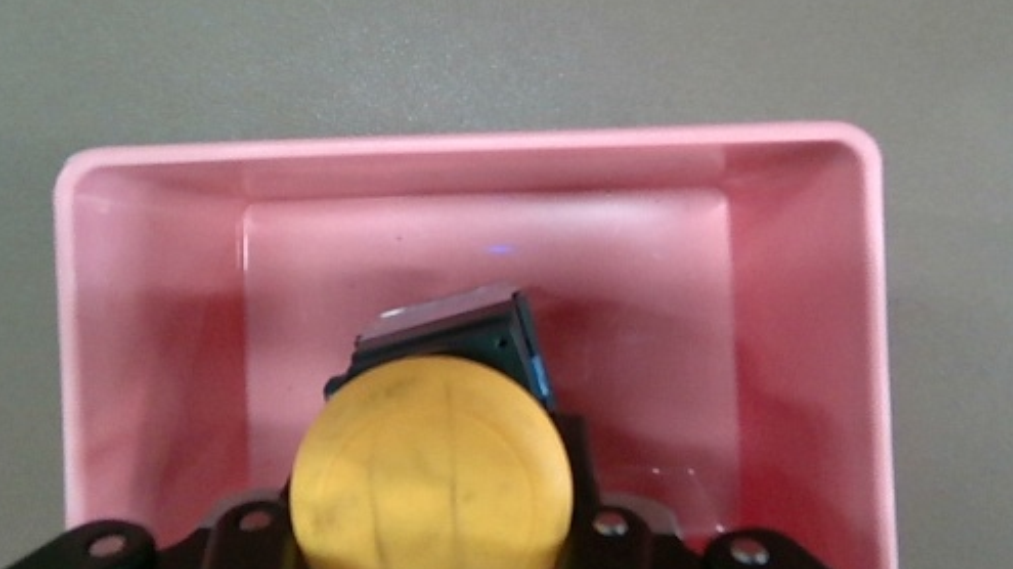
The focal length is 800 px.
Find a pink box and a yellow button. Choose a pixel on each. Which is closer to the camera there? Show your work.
Pink box: pixel (698, 265), depth ≈ 20.5 cm
Yellow button: pixel (430, 473), depth ≈ 11.2 cm
Depths: 11.2 < 20.5
Closer: yellow button
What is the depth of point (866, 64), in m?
0.21
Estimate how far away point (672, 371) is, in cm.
20.4
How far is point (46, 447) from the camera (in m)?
0.21
